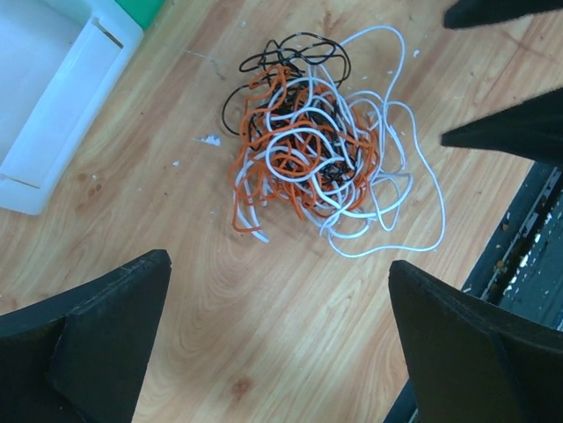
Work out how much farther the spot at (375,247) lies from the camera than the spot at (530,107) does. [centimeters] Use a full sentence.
The depth gap between the spot at (530,107) and the farther spot at (375,247) is 13.7 cm.

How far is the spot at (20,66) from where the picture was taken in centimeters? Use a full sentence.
The range from the camera to the spot at (20,66) is 22.4 cm.

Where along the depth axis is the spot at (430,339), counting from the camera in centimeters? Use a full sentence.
Along the camera's viewing axis, the spot at (430,339) is 10.7 cm out.

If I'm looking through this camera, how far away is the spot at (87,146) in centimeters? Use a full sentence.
From the lens, the spot at (87,146) is about 23.7 cm away.

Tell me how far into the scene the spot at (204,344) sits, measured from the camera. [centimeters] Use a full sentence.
Along the camera's viewing axis, the spot at (204,344) is 26.0 cm out.

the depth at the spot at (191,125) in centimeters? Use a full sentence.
From the viewpoint of this photo, the spot at (191,125) is 25.1 cm away.

